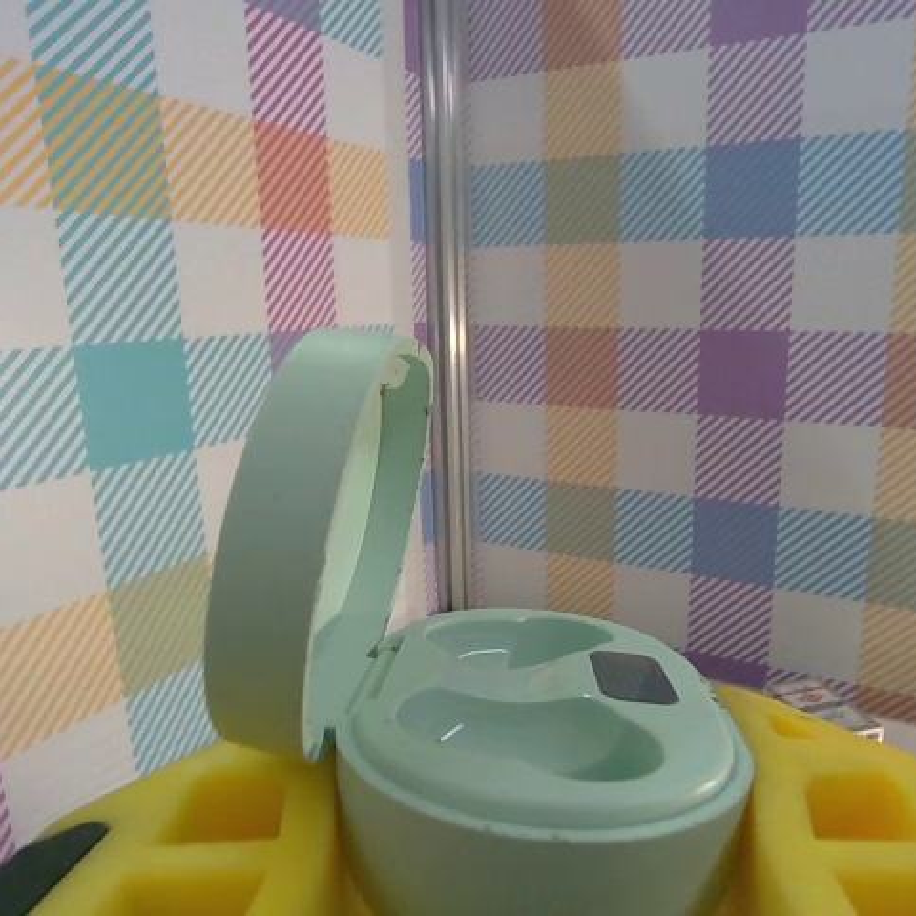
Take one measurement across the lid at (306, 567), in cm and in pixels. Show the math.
Actual size ~ 3.8 cm
Endpoints: (265, 748), (361, 333)
Size in the image = sqrt((361 - 265)**2 + (748 - 333)**2) = 426 px
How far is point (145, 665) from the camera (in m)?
0.575
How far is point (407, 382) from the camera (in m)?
0.095
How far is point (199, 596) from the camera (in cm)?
61.4
